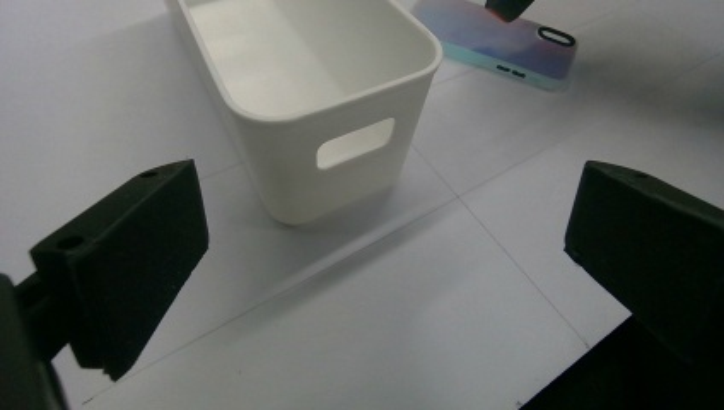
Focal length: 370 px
Looking at the point at (342, 335) and the point at (601, 117), what sits nearer the lens is the point at (342, 335).
Looking at the point at (23, 55) and the point at (397, 199), what sits nearer the lens is the point at (397, 199).
Looking at the point at (350, 345) and the point at (354, 79), what sits nearer the lens is the point at (350, 345).
The camera sees the point at (509, 294) at a depth of 20.5 centimeters.
Measured in 3D, the distance from the point at (509, 294) to the point at (23, 55) is 38.9 centimeters.
The point at (350, 345) and the point at (354, 79) are 17.4 centimeters apart.
